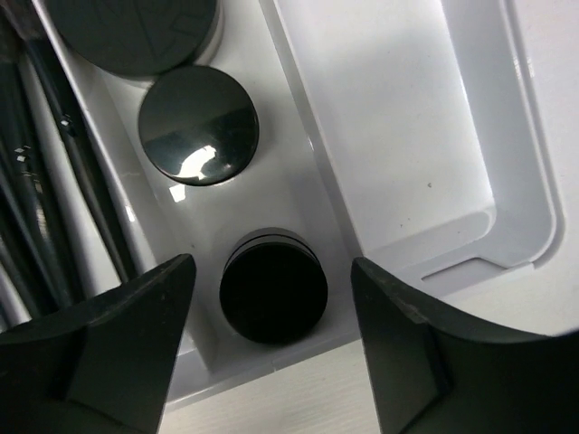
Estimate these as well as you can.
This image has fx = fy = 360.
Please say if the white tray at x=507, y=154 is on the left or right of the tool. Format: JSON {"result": "right"}
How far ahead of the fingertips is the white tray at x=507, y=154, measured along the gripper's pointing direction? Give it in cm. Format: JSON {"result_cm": 4.5}
